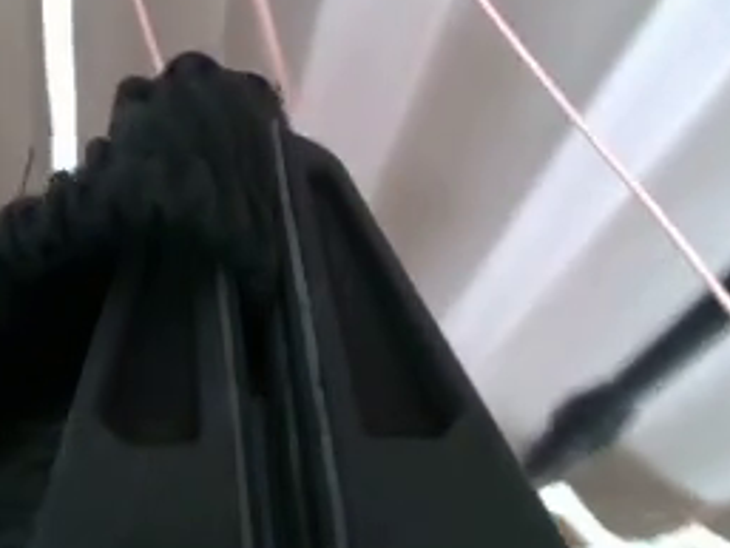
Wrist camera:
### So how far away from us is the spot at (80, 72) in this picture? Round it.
75 cm.

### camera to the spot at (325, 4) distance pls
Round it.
64 cm.

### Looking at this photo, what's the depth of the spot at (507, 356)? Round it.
105 cm.

